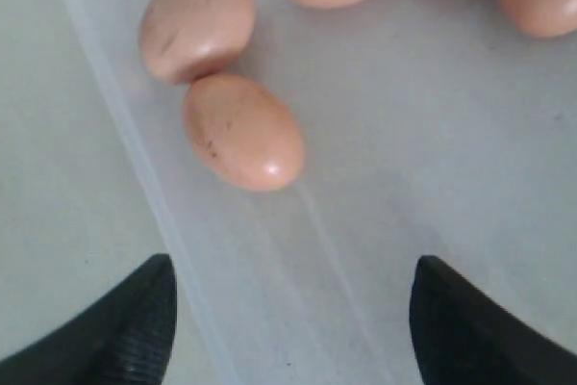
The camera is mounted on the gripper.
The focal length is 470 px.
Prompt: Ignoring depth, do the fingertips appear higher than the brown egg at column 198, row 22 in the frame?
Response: No.

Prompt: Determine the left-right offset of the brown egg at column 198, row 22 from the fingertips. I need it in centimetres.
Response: 3.9 centimetres left, roughly.

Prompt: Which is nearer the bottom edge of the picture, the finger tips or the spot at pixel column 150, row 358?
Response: The spot at pixel column 150, row 358 is nearer the bottom of the picture than the finger tips.

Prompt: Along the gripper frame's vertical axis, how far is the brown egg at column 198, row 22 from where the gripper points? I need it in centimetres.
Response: Go 5.8 centimetres up.

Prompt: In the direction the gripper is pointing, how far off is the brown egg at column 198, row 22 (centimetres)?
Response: That'd be 9.9 centimetres.

